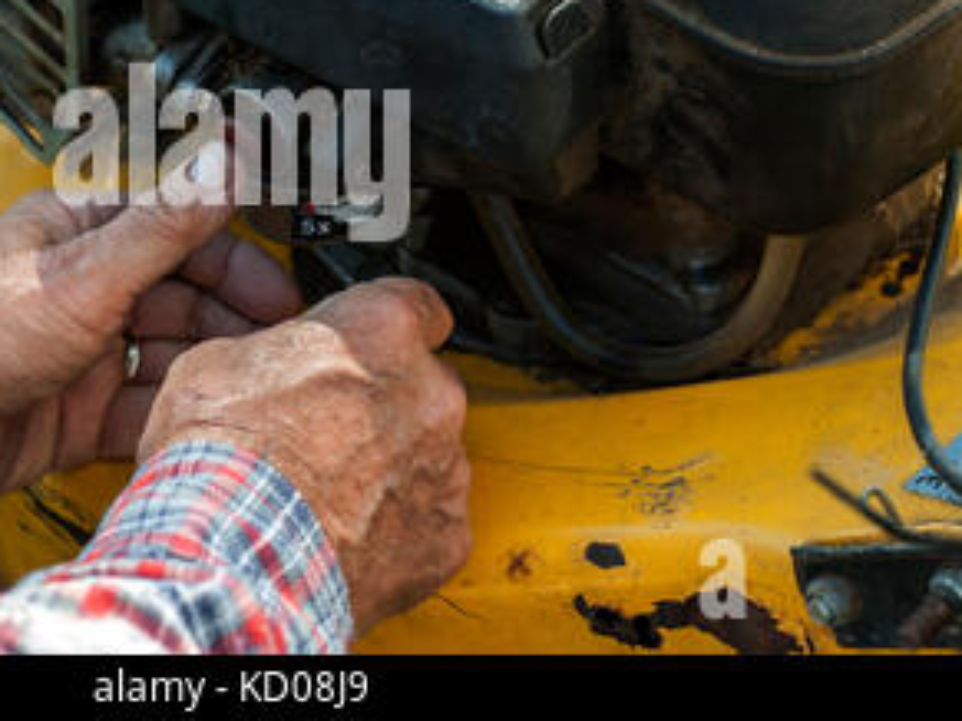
**Question:** How far away does the shirt cuff at pixel (x=233, y=537) sit from the point where this was shot?
**Answer:** About 1.108 m.

